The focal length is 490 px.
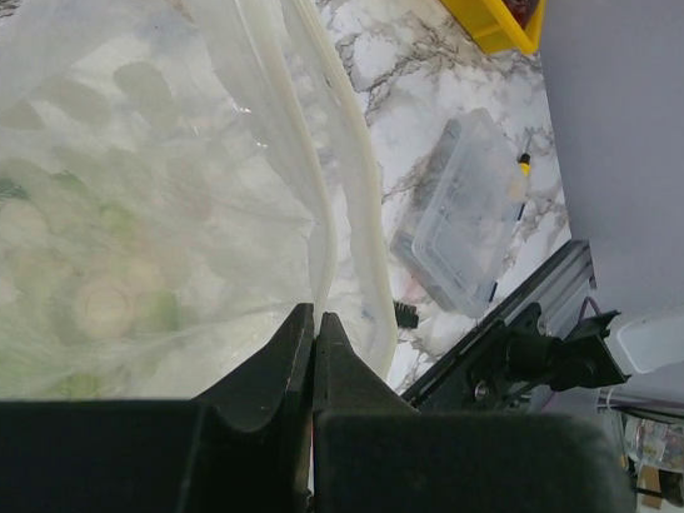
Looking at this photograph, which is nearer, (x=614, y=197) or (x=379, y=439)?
(x=379, y=439)

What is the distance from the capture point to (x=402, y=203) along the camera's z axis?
1.692 feet

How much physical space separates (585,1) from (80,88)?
0.696 meters

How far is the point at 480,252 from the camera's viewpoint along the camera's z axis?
1.820 feet

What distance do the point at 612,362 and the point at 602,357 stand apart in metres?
0.011

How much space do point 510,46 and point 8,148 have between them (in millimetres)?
546

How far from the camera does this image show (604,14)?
695 millimetres

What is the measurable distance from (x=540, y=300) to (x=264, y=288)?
1.616 ft

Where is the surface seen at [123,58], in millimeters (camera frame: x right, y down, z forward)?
(-154, -139, 341)

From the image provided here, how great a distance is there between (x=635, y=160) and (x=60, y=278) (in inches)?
30.58

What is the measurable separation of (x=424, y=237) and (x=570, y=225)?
1.494 ft

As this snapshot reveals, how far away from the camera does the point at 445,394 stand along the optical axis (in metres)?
0.565

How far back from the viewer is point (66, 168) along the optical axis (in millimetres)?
313

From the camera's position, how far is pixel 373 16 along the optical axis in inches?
19.22

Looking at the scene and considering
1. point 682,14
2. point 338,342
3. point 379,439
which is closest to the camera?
point 379,439

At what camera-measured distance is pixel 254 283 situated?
39.9cm

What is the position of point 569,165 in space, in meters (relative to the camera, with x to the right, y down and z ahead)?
(0.374, -0.149, 0.807)

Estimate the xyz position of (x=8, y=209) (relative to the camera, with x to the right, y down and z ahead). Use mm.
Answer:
(-202, -28, 290)

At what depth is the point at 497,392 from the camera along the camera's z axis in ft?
2.050

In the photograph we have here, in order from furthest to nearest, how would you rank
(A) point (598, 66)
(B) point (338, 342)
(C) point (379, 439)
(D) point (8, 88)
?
(A) point (598, 66) → (D) point (8, 88) → (B) point (338, 342) → (C) point (379, 439)

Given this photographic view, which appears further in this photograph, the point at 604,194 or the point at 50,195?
the point at 604,194

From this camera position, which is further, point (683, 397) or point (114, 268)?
point (683, 397)

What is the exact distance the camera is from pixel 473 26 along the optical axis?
59.0cm
